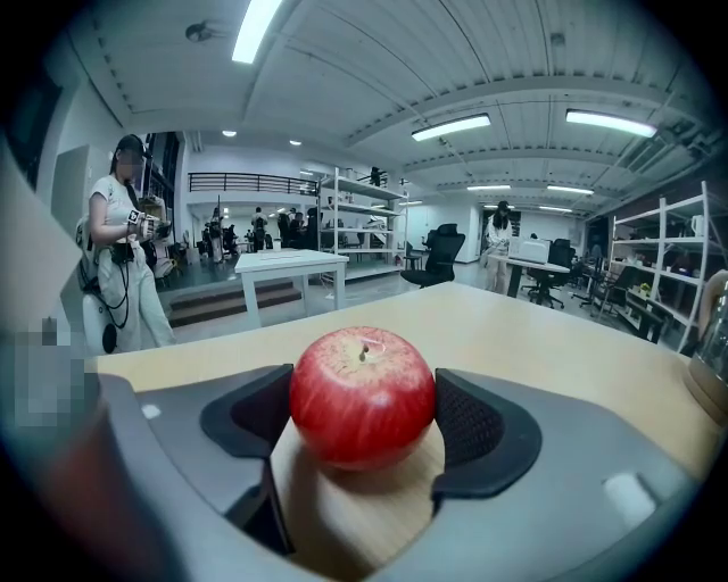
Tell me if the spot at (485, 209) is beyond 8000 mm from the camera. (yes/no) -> No.
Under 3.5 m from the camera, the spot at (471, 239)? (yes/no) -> No.
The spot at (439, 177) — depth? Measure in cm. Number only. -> 434.0
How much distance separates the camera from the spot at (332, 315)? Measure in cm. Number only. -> 27.2
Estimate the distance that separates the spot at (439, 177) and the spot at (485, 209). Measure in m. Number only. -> 2.101
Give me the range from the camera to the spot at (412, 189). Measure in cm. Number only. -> 530.7
